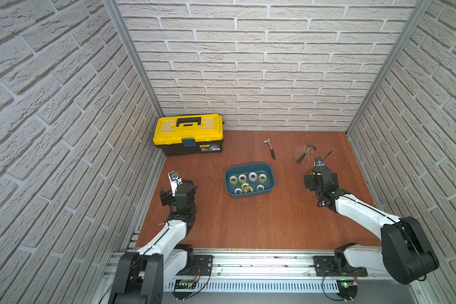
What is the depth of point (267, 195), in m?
0.947
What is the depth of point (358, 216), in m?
0.547
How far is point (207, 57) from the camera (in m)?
0.907
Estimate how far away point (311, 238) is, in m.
0.829
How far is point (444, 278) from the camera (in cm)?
66.3
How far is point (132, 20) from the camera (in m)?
0.783
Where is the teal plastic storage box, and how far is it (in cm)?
(243, 180), 97.8 cm
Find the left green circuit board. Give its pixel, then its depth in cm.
(178, 284), 73.7 cm
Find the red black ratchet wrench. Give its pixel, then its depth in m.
(273, 153), 1.110 m
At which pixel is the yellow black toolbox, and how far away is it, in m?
(177, 135), 0.988 m
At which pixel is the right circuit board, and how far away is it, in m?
(347, 289), 0.720 m
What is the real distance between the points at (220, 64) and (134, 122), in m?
0.500
